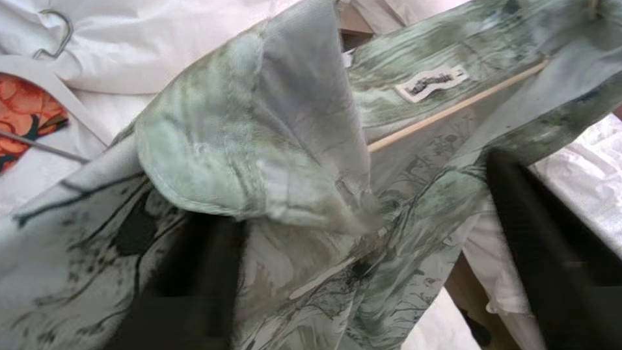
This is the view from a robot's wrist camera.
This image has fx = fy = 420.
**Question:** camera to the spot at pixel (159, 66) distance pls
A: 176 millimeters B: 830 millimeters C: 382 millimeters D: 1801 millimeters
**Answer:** B

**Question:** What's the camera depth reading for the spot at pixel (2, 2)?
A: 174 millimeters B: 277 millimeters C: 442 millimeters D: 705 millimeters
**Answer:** D

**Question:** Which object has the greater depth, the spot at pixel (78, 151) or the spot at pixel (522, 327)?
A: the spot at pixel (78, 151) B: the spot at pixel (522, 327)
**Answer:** B

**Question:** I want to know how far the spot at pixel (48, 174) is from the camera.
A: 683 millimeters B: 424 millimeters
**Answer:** A

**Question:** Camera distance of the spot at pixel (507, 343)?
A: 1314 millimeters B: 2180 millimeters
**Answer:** A

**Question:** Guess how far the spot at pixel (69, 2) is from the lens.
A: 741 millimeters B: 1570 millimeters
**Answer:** A

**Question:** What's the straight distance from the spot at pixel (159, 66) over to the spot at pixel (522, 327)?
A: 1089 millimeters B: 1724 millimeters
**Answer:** A

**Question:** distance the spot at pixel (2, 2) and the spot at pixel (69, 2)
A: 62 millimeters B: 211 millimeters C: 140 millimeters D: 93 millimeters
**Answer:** D

